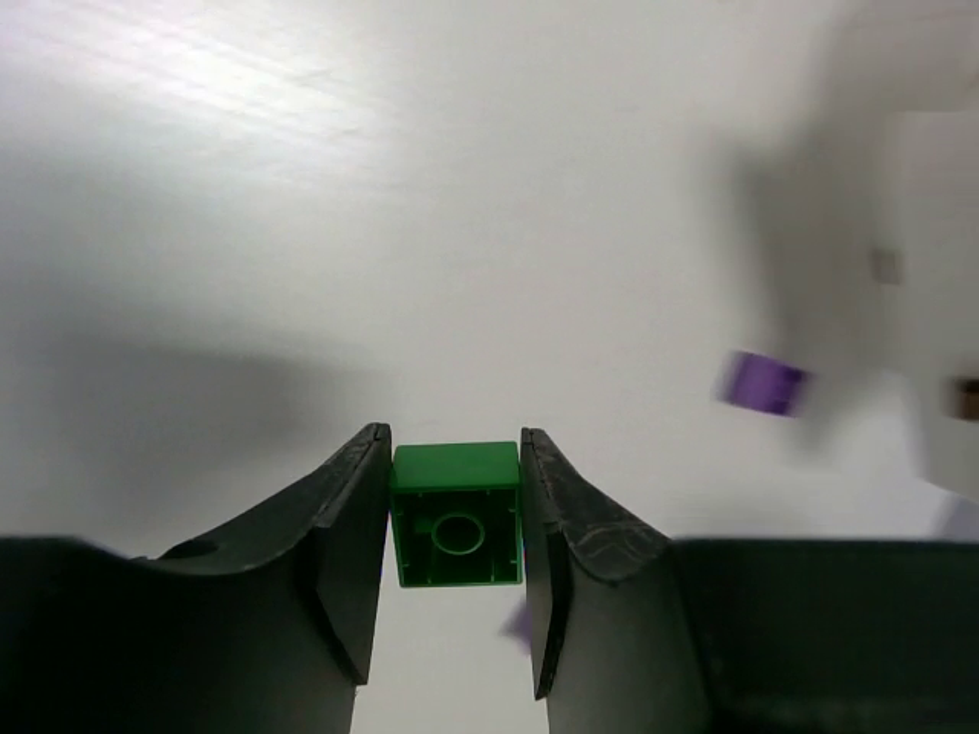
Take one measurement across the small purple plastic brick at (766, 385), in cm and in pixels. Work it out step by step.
Real size ≈ 3.1 cm
Edges: (759, 410), (775, 360)
Size in the image = √((775 - 759)² + (410 - 360)²) = 52 px
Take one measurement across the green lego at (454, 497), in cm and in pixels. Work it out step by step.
Real size ≈ 3.4 cm
Edges: (453, 443), (458, 584)
Size in the image = √((458 - 453)² + (584 - 443)²) = 141 px
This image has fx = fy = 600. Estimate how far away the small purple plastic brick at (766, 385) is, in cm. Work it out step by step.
Depth = focal length × real size / size in the image = 600 × 3.1 / 52 = 35.8 cm
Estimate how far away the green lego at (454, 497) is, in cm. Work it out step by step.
Depth = focal length × real size / size in the image = 600 × 3.4 / 141 = 14.5 cm
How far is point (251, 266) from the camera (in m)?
0.201
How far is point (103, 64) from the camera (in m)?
0.163
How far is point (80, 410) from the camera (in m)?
0.189
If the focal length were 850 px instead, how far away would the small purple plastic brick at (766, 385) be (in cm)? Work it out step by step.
Depth = focal length × real size / size in the image = 850 × 3.1 / 52 = 50.7 cm
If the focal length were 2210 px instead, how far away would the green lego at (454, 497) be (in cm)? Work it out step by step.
Depth = focal length × real size / size in the image = 2210 × 3.4 / 141 = 53.3 cm
